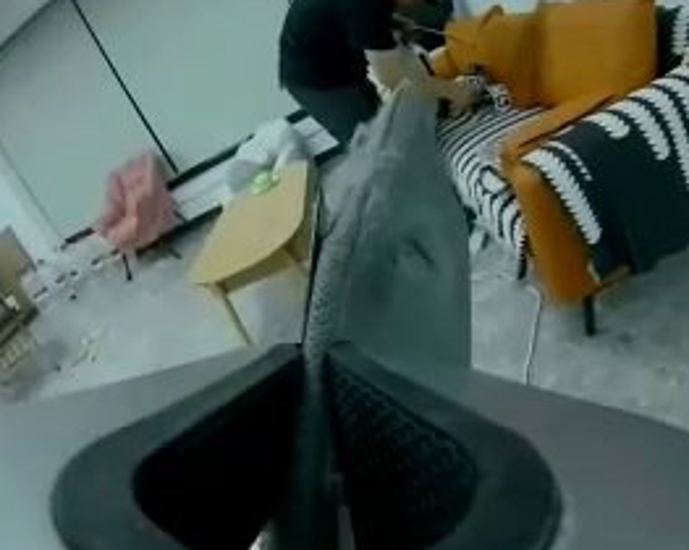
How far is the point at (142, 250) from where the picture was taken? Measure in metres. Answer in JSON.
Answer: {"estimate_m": 3.66}
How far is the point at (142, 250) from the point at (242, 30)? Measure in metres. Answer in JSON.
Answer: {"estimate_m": 2.33}
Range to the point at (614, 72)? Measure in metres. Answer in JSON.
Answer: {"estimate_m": 0.86}
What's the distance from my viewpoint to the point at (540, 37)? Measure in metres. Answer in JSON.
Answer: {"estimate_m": 1.13}
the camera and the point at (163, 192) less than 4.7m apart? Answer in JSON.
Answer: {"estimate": true}
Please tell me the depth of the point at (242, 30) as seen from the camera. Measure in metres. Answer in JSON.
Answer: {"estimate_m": 2.82}
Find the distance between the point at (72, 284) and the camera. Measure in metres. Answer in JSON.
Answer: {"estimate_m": 3.68}
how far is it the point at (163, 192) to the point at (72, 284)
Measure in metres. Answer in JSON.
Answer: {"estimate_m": 1.58}
